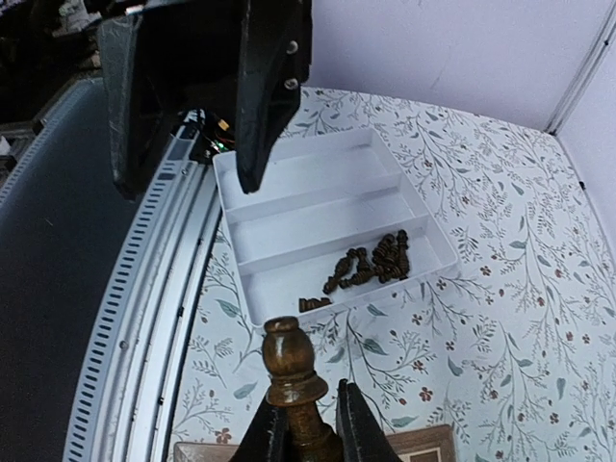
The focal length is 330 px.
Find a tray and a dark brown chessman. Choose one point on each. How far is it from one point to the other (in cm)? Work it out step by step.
Tray: pixel (334, 192), depth ≈ 46.0 cm
Dark brown chessman: pixel (298, 387), depth ≈ 6.8 cm
Gap in the image plane ≈ 9.5 cm
Depth gap = 46.0 − 6.8 = 39.2 cm
Straight-line distance = √(gap in the image plane² + depth gap²) = √(9.5² + 39.2²) = 40.3 cm
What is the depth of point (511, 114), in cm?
68.6
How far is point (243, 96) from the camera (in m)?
0.100
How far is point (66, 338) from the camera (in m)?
0.326
